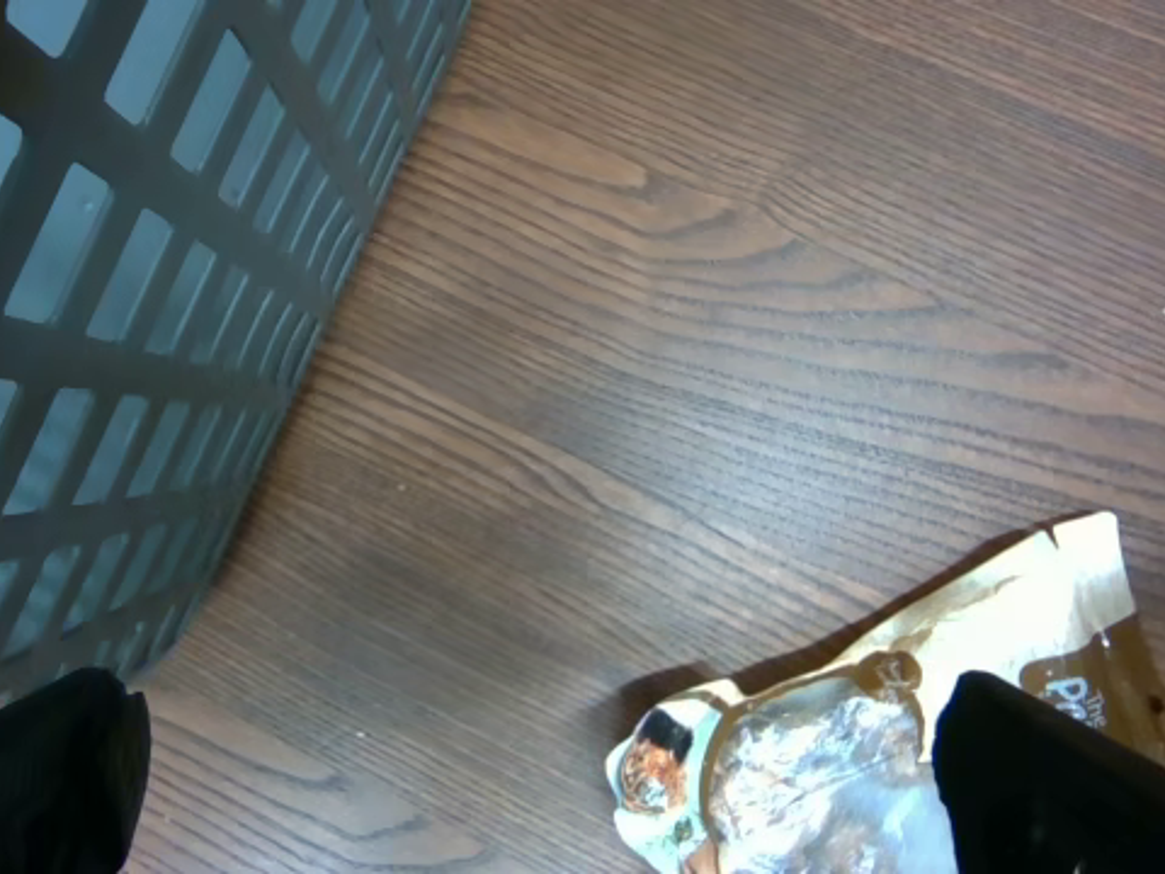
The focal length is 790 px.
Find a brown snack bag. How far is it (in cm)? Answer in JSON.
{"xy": [777, 780], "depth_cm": 30.2}
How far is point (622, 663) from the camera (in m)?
0.33
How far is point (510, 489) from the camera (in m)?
0.33
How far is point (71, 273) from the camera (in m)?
0.13
